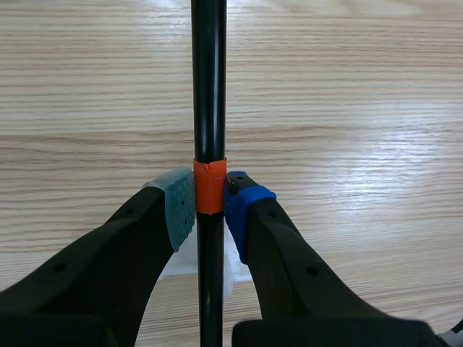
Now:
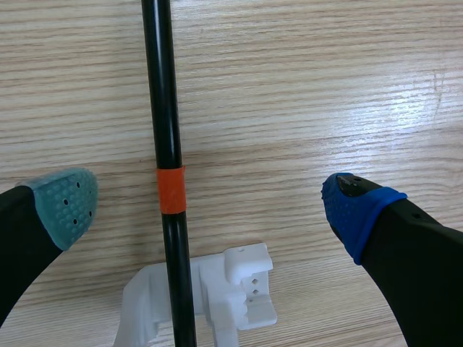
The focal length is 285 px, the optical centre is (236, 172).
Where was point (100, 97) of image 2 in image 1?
[137, 81]
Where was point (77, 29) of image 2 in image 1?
[126, 32]
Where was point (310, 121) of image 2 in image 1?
[295, 112]
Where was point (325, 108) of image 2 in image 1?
[307, 102]
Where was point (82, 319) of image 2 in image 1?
hidden
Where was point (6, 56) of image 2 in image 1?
[75, 47]
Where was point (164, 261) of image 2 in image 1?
hidden
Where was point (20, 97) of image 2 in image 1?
[79, 77]
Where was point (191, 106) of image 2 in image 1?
hidden
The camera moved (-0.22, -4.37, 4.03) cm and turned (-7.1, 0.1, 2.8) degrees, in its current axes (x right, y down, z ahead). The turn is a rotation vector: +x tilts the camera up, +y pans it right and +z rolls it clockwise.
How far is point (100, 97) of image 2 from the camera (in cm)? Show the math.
Same point in image 1: (137, 81)
Lens distortion: small
With the camera's turn undone = (137, 81) rotated by (7.1, -0.1, -2.8) degrees = (126, 46)
Parallax in y = 46 - 97 = -51 px
Pixels from centre = 46 - 172 = -126 px
Depth = (focal length * move down - pixels from centre * move ahead) / parallax = (285 * (-4.37) - (-126) * 4.03) / (-51) = (-1245.45 - (-507.78)) / (-51) = -737.67 / (-51) = 14.5 cm
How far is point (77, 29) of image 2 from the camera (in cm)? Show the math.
Same point in image 1: (126, 32)
Lens distortion: small
With the camera's turn undone = (126, 32) rotated by (7.1, -0.1, -2.8) degrees = (109, -9)
Parallax in y = -9 - 29 = -38 px
Pixels from centre = -9 - 172 = -181 px
Depth = (focal length * move down - pixels from centre * move ahead) / parallax = (285 * (-4.37) - (-181) * 4.03) / (-38) = (-1245.45 - (-729.43)) / (-38) = -516.02 / (-38) = 13.6 cm
